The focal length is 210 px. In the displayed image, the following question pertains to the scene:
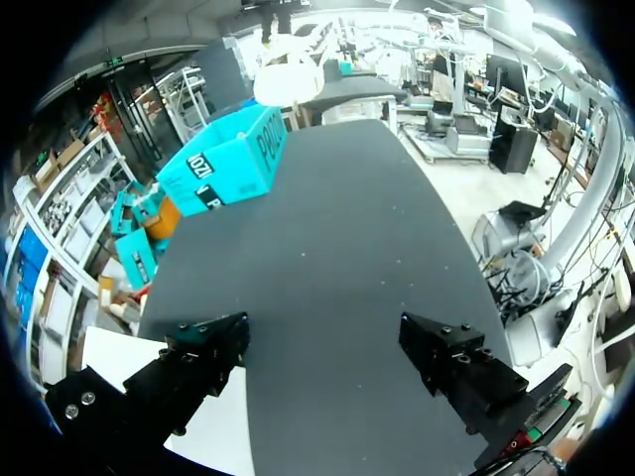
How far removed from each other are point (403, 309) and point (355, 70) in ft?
9.790

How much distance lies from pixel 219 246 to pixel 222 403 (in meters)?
0.307

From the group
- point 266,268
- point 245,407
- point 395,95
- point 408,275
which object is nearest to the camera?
point 245,407

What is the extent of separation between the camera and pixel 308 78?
21.0 centimetres

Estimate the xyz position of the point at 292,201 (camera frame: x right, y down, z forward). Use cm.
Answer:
(-6.8, -9.1, 44.8)

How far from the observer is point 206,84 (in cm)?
110.0

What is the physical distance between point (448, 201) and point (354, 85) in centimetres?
116.9

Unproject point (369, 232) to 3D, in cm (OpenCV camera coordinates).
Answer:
(8.0, -1.9, 35.5)

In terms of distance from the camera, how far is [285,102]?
225 mm

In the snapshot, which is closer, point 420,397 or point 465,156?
point 420,397

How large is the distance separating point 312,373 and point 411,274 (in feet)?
0.647

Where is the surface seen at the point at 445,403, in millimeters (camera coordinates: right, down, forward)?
(149, 194, 166)

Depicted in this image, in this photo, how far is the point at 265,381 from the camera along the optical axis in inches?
9.05

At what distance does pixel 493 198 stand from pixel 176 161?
6.504 feet

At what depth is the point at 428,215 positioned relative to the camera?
13.93 inches

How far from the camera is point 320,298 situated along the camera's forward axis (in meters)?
0.296

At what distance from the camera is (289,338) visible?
26.6 cm

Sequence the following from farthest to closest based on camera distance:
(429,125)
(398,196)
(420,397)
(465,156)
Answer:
(429,125) → (465,156) → (398,196) → (420,397)

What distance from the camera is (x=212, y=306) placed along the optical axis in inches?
12.51

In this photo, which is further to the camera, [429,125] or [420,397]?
[429,125]

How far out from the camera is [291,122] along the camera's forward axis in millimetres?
1268

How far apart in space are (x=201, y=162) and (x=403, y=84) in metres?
3.407

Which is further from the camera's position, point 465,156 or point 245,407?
point 465,156
